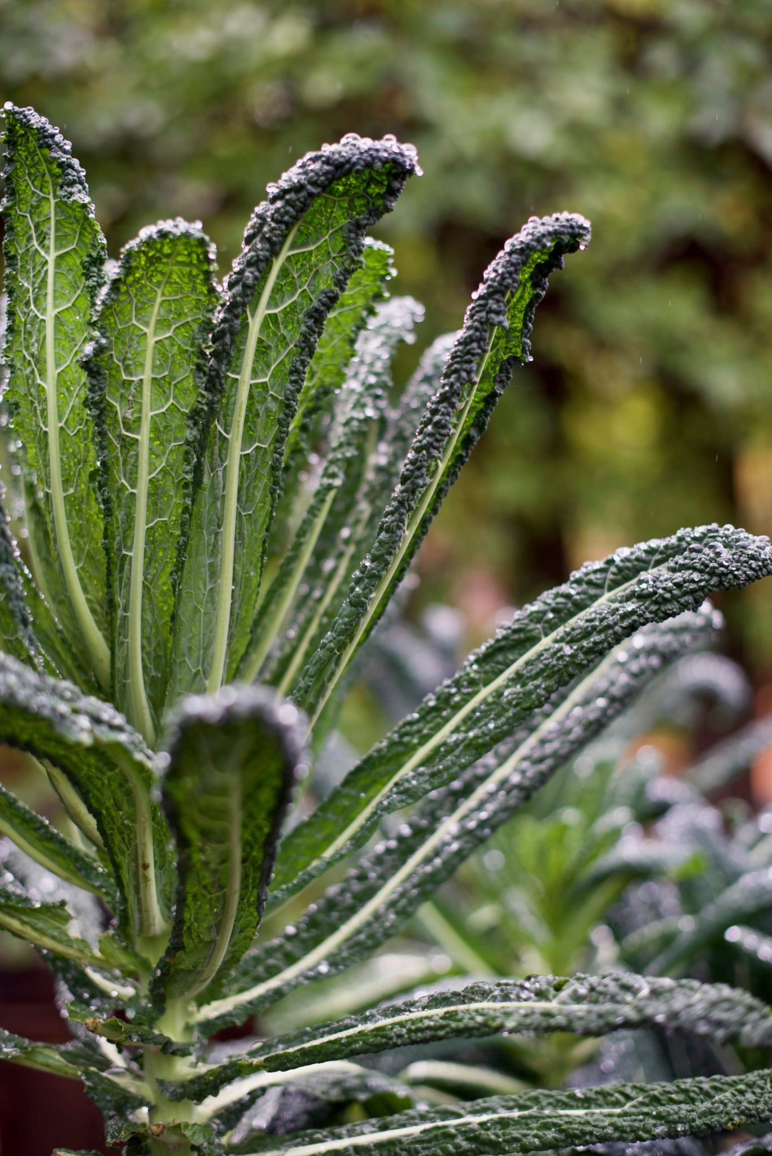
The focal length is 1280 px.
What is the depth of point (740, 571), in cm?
46.6
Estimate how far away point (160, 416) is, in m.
0.491
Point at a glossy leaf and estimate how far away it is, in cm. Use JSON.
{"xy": [267, 386], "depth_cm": 48.6}
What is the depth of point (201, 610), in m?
0.503
